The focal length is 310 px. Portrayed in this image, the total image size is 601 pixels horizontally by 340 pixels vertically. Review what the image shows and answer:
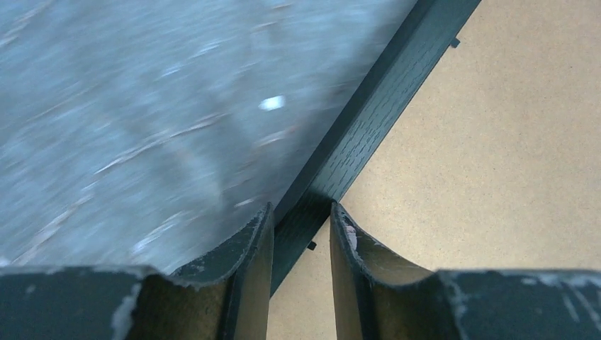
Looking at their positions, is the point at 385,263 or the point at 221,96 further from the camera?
the point at 221,96

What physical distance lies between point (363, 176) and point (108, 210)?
13.0cm

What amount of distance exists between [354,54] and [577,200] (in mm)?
153

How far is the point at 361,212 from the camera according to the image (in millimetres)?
159

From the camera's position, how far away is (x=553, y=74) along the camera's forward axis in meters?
0.160

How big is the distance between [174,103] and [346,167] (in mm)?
89

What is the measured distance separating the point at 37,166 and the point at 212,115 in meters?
0.085

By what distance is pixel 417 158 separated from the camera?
0.158 m

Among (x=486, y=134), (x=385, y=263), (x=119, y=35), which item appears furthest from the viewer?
(x=486, y=134)

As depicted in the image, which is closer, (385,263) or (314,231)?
(385,263)

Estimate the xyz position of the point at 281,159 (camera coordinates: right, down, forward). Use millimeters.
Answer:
(-13, -6, 162)

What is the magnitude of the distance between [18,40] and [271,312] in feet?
0.567

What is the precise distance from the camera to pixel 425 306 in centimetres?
3.8

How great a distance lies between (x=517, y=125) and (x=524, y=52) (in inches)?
1.48

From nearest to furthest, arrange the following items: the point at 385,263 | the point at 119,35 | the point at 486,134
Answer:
1. the point at 385,263
2. the point at 119,35
3. the point at 486,134

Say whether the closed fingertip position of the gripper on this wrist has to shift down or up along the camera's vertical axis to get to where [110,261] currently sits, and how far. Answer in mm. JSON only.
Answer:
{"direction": "down", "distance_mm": 29}

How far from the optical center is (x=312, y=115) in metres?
0.160

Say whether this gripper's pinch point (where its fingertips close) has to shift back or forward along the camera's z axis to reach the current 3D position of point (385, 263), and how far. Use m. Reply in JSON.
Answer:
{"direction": "back", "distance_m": 0.072}

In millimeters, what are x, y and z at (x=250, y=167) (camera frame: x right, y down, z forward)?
(-29, -2, 161)

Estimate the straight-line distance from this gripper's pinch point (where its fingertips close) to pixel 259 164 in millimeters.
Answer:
33

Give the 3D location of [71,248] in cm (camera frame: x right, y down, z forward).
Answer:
(-11.9, 3.9, 15.4)

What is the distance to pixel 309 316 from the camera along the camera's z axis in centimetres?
16.7

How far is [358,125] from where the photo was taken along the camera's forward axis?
143 millimetres

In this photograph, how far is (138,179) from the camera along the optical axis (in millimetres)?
152

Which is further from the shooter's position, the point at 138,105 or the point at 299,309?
the point at 299,309

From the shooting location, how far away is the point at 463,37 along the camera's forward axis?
0.498 ft

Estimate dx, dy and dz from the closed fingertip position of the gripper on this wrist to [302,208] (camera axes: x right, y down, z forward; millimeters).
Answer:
(0, -1, -2)
